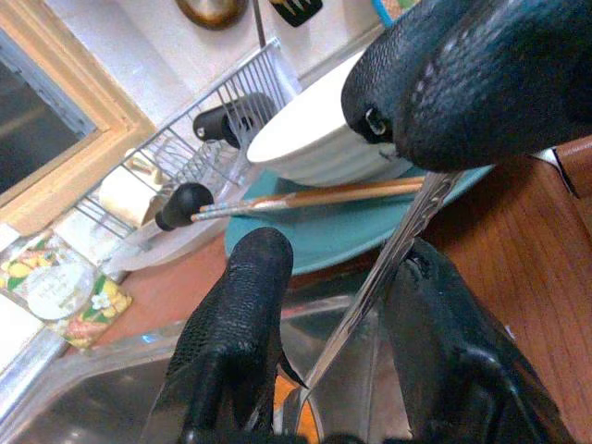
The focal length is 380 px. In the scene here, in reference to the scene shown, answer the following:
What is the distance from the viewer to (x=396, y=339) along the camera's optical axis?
0.08 metres

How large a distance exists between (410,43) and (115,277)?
21.41 inches

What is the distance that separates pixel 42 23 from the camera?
2.065 feet

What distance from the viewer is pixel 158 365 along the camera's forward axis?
0.959ft

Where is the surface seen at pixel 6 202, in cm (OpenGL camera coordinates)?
(-42.8, 3.1, -54.2)

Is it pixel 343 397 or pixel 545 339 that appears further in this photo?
pixel 343 397

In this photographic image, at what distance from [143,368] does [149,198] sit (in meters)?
0.27

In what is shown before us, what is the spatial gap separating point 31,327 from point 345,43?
0.69m

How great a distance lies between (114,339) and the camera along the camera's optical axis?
1.271 ft

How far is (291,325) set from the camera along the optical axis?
212 millimetres

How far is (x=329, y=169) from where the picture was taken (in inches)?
8.51

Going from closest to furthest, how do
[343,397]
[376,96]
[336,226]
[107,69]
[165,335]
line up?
[376,96]
[343,397]
[336,226]
[165,335]
[107,69]

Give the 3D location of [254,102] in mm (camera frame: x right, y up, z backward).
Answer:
(-65, 181, -557)

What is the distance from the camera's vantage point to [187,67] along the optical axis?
2.617ft

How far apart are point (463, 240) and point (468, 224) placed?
0.01m

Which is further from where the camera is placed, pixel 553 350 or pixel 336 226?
pixel 336 226

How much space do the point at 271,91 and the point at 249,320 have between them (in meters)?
0.58

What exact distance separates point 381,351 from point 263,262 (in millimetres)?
103

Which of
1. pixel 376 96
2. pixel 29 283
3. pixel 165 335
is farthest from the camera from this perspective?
pixel 29 283

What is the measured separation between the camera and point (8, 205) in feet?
1.76

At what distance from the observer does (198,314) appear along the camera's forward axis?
6.6 cm

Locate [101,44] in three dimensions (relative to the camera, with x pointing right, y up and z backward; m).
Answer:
(-0.369, 0.335, -0.692)

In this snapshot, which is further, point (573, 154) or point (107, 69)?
point (107, 69)
